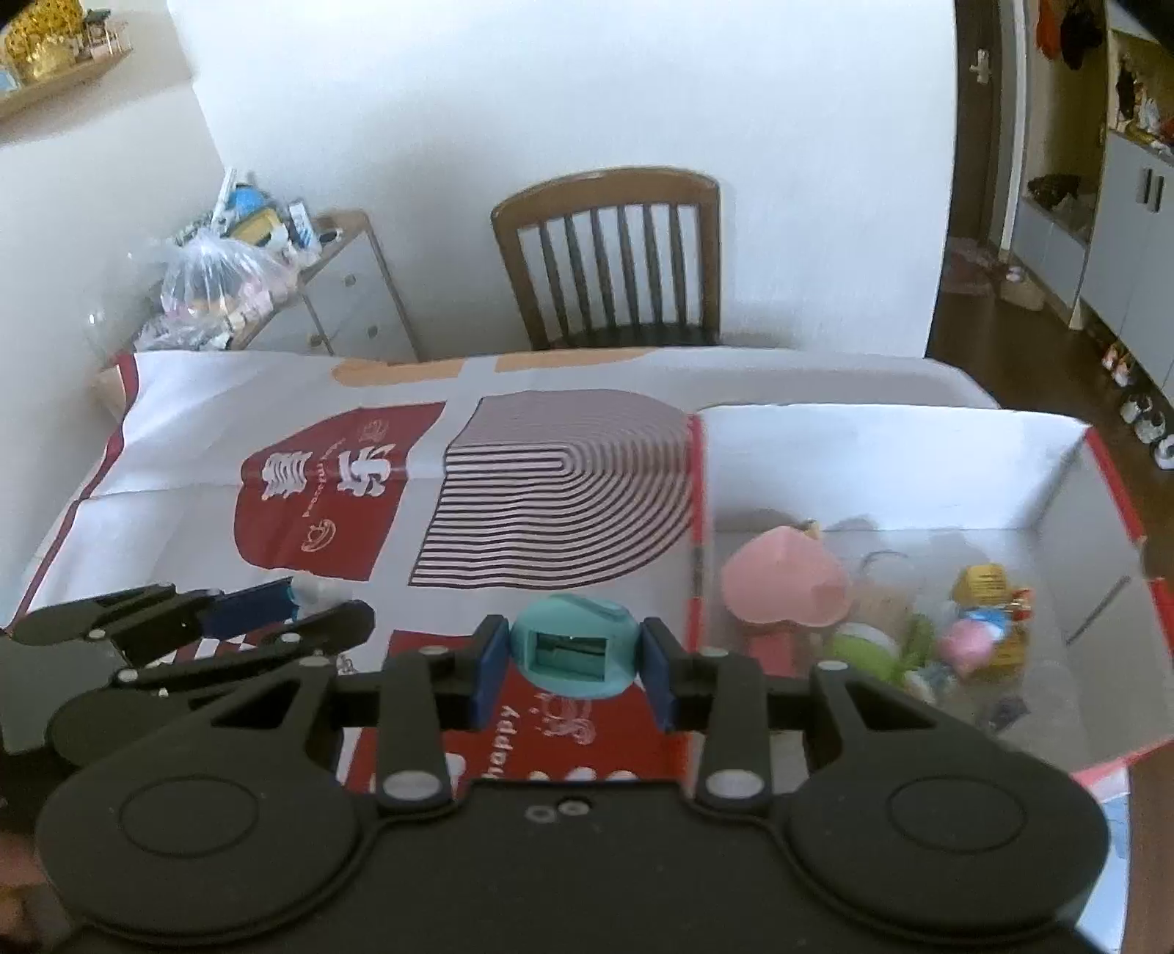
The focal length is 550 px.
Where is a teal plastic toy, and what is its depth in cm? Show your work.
Position in the image: (572, 643)
Edge pixels: (569, 697), (578, 596)
Size in the image = sqrt((578 - 569)**2 + (697 - 596)**2) = 101 px
Real size ~ 2.5 cm
Distance = focal length * real size / size in the image = 550 * 2.5 / 101 = 13.6 cm
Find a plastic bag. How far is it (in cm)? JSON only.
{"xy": [221, 286], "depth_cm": 73.2}
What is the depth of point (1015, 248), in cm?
186.4
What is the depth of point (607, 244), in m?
1.054
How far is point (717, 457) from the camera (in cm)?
31.5
